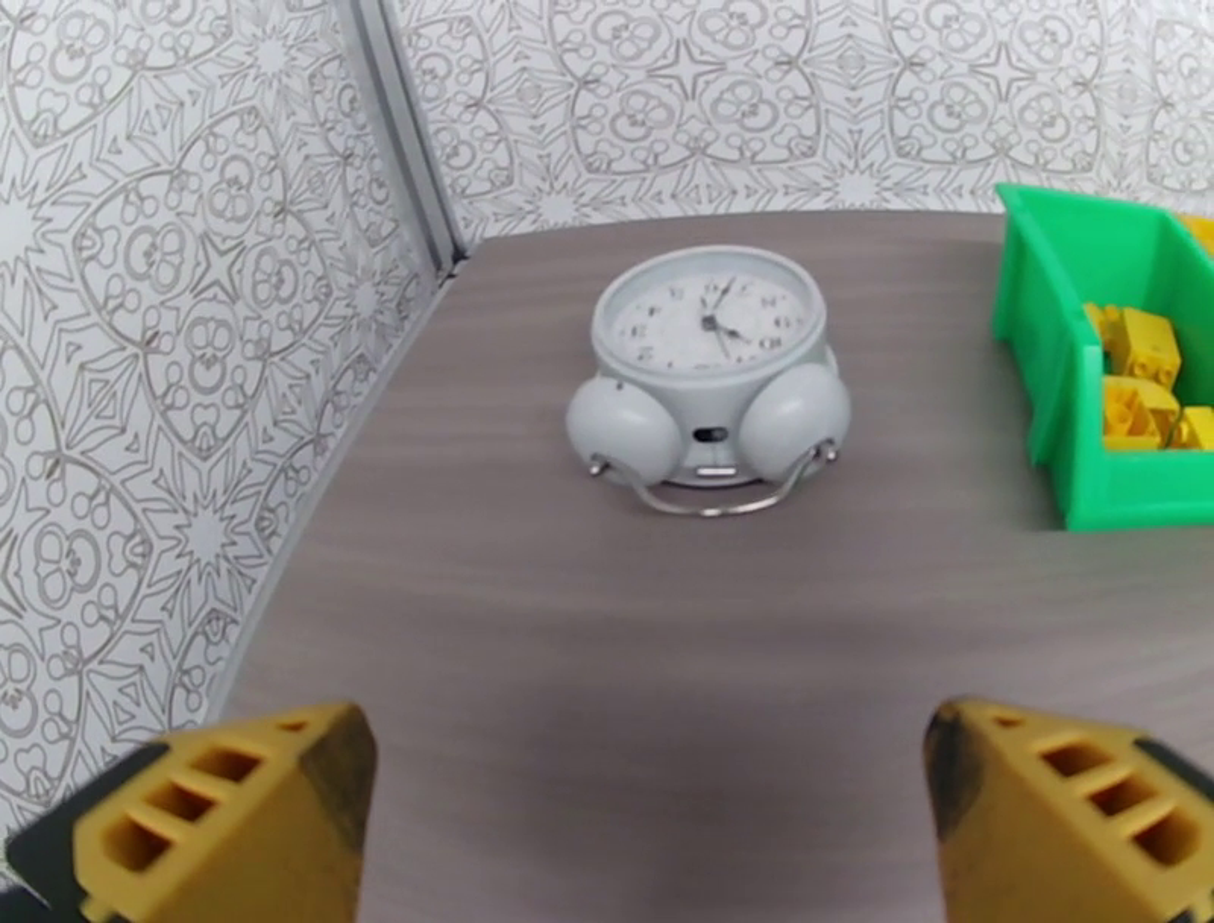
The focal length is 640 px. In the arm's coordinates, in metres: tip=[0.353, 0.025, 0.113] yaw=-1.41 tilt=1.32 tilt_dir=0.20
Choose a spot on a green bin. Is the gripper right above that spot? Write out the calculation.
Green bin: at (1072, 248)
Going straight down, the gripper lands at: (697, 855)
Error right in the image ≈ 0.229 m
Error up in the image ≈ 0.230 m
Image right, in the arm's axes = (cos(yaw), sin(yaw)) = (cos(-1.41), sin(-1.41)) = (0.160, -0.987)
Image up, in the arm's axes = (-sin(yaw), cos(yaw)) = (0.987, 0.160)
Move = error right × image right + error up × image up = 0.229 × (0.160, -0.987) + 0.230 × (0.987, 0.160) = (0.264, -0.189) m
Target = tip + move = (0.353, 0.025) + (0.264, -0.189) = (0.617, -0.164) m
Distance to move = √(0.264² + (-0.189)²) = 0.325 m
Lined up (within 0.02 m)? 0.325 ≥ 0.02, so no
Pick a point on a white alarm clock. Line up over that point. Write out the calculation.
White alarm clock: at (718, 389)
Going straight down, the gripper lands at: (697, 855)
Error right in the image ≈ 0.022 m
Error up in the image ≈ 0.152 m
Image right, in the arm's axes = (cos(yaw), sin(yaw)) = (cos(-1.41), sin(-1.41)) = (0.160, -0.987)
Image up, in the arm's axes = (-sin(yaw), cos(yaw)) = (0.987, 0.160)
Move = error right × image right + error up × image up = 0.022 × (0.160, -0.987) + 0.152 × (0.987, 0.160) = (0.154, 0.003) m
Target = tip + move = (0.353, 0.025) + (0.154, 0.003) = (0.507, 0.028) m
Distance to move = √(0.154² + 0.003²) = 0.154 m
Lined up already (within 0.02 m)? 0.154 ≥ 0.02, so no
